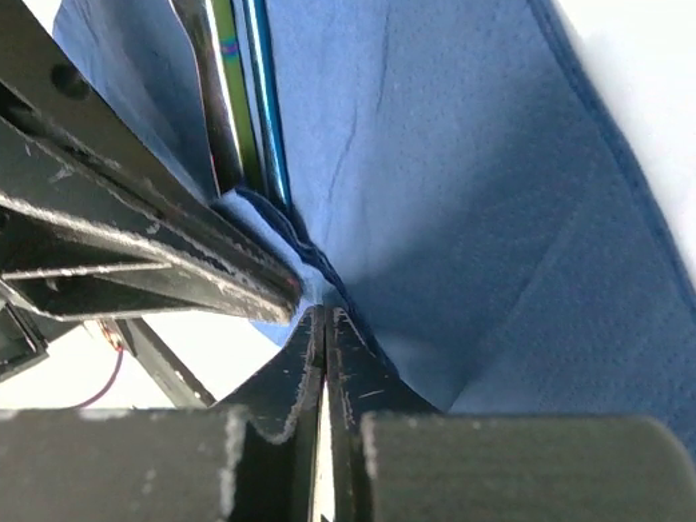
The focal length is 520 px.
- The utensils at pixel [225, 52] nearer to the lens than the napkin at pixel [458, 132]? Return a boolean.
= false
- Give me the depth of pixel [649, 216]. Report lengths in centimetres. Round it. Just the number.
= 7
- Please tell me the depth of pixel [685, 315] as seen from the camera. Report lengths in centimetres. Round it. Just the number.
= 8
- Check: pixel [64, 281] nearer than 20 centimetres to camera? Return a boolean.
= true
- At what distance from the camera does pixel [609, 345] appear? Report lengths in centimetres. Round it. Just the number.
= 9
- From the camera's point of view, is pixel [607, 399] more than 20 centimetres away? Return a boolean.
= false
